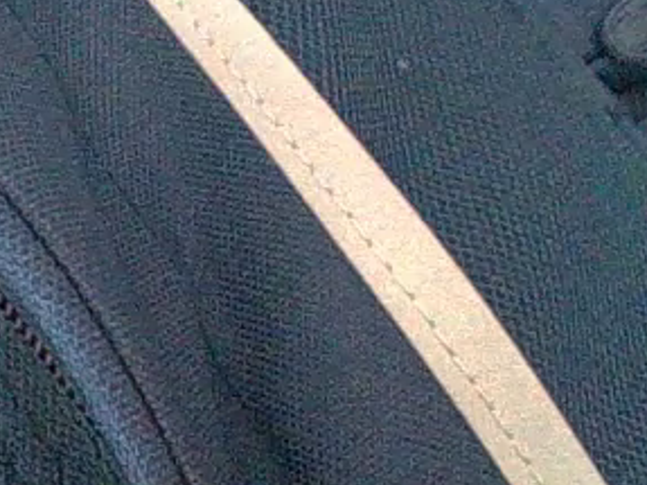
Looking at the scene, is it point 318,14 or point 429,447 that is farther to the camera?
point 318,14

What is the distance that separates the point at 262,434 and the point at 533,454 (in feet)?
0.12

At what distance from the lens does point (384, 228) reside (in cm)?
11.7

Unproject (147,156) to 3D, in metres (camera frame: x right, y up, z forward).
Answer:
(-0.025, 0.012, 0.122)

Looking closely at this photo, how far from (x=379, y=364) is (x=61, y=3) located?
0.07m

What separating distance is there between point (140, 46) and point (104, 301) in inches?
1.91

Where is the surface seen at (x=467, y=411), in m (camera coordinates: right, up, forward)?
(0.018, -0.022, 0.115)

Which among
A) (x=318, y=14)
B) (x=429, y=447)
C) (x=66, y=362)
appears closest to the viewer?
(x=66, y=362)

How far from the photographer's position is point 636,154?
152 mm

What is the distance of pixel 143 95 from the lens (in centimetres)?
12.2

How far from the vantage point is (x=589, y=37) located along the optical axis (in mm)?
207

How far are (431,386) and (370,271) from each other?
1.7 centimetres

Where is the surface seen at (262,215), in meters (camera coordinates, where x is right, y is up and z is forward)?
(-0.008, 0.004, 0.120)

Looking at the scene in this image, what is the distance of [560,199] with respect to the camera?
0.14 meters

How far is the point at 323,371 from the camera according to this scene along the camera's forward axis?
0.12 metres

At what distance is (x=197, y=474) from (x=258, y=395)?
0.119 feet

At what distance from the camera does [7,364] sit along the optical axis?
93 millimetres

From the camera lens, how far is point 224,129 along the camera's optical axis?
121 mm

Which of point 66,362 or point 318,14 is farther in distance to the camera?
point 318,14

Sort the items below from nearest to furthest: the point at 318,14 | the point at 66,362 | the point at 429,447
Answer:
the point at 66,362 < the point at 429,447 < the point at 318,14

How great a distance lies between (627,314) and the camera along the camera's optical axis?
136mm
